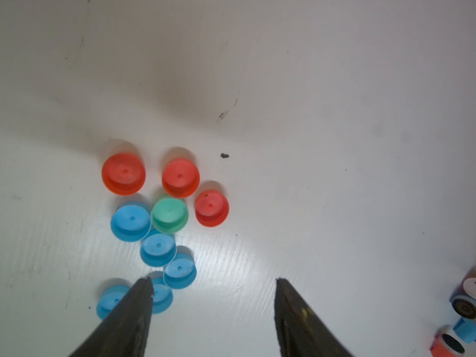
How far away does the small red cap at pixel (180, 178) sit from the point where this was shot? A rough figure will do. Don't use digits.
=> fourteen centimetres
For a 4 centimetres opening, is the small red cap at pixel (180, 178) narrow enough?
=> yes
